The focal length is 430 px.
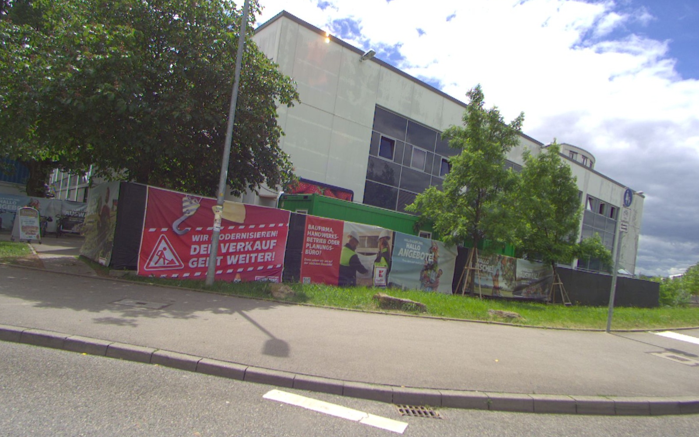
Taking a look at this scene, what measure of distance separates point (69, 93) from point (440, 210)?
11761 millimetres

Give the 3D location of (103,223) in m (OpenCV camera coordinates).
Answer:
(-5.99, 0.12, 10.32)

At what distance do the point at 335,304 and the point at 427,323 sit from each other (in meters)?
1.94

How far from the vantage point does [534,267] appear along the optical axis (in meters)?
19.8

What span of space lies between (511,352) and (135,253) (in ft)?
25.9

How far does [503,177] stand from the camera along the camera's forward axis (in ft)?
50.4

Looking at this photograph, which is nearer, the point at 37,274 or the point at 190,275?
the point at 37,274

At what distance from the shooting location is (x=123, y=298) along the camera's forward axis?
22.8ft

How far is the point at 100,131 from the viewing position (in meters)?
9.54

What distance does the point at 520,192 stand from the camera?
16.0 metres

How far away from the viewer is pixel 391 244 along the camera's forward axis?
13942 mm

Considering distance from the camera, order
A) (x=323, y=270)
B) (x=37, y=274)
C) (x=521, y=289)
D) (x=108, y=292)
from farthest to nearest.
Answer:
(x=521, y=289), (x=323, y=270), (x=37, y=274), (x=108, y=292)

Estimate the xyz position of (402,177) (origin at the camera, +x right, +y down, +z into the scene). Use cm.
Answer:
(281, -202, 2313)

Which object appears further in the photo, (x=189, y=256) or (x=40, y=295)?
(x=189, y=256)

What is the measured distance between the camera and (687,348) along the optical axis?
30.0 feet

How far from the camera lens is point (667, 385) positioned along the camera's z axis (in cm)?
581

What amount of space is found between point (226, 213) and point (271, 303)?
314 centimetres

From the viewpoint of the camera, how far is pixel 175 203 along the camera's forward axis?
982 centimetres

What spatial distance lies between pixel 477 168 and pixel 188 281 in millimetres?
10883

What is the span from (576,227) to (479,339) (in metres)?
14.2

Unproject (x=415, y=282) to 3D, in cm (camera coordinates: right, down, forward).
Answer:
(225, 213, 1484)

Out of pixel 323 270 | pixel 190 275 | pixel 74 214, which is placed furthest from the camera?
pixel 74 214

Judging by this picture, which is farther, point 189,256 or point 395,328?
point 189,256
